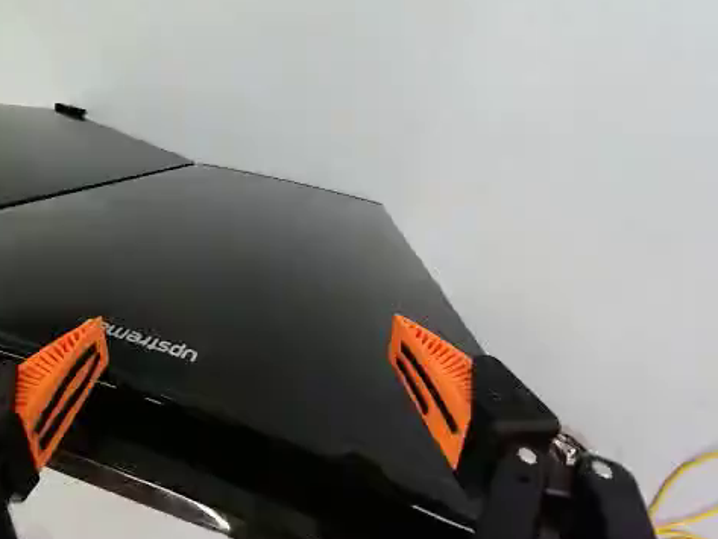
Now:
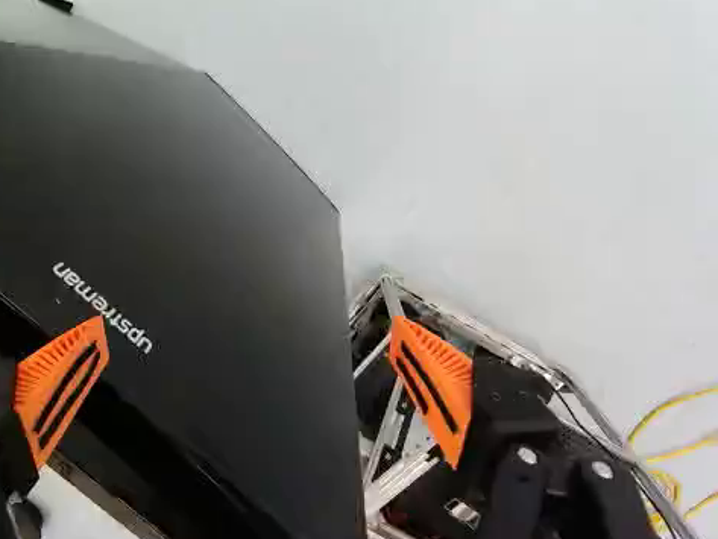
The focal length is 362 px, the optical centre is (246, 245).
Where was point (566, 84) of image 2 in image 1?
[538, 162]
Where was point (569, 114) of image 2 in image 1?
[545, 189]
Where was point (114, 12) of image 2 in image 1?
[122, 117]
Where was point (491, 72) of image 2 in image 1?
[465, 155]
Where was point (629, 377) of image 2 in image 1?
[645, 438]
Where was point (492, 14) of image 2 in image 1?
[460, 105]
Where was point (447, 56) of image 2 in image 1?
[422, 143]
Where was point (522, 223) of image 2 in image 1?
[515, 290]
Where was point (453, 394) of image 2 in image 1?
on the gripper
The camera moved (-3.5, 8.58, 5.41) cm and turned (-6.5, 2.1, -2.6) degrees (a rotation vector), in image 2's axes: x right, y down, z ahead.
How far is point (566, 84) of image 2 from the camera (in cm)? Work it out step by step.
Same point in image 1: (538, 162)
Lens distortion: too large to triangulate
Estimated depth ≈ 70.8 cm
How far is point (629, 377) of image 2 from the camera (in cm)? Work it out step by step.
Same point in image 1: (645, 438)
Lens distortion: too large to triangulate
Estimated depth ≈ 89.0 cm
